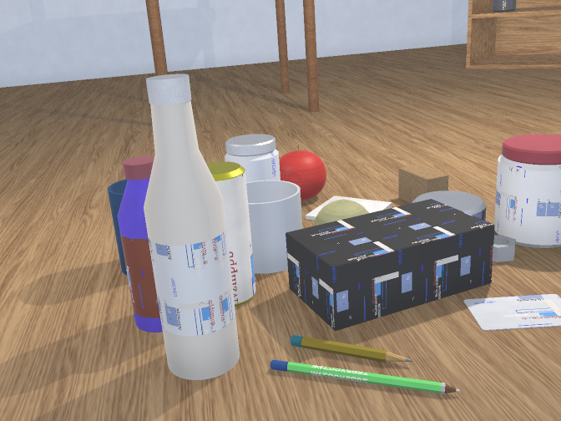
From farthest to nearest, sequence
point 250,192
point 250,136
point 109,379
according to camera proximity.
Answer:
point 250,136 > point 250,192 > point 109,379

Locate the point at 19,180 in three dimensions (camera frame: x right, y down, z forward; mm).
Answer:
(-485, -55, 1070)

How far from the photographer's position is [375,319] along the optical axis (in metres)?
0.526

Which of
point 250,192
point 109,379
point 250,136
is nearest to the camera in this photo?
point 109,379

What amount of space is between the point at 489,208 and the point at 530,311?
27.1cm

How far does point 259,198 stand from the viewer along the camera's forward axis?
687 millimetres

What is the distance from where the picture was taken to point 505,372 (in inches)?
17.41

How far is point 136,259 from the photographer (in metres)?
0.506

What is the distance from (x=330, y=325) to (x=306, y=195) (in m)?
0.333

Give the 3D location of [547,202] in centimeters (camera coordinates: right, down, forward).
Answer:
(28.1, -0.8, 62.2)

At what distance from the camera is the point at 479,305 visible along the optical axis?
537mm

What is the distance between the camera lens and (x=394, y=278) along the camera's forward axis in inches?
20.56

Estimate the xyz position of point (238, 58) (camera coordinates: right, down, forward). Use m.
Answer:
(-0.208, -0.751, 2.866)

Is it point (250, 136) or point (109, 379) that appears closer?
point (109, 379)

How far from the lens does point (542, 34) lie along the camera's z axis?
2.223m

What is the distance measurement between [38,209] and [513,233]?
2.238ft

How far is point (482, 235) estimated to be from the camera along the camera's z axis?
552 mm

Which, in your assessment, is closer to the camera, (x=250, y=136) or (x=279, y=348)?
(x=279, y=348)

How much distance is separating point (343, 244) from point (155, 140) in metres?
0.206

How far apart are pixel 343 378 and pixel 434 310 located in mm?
135

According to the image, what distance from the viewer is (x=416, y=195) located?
2.593 ft

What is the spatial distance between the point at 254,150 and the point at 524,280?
0.339 metres
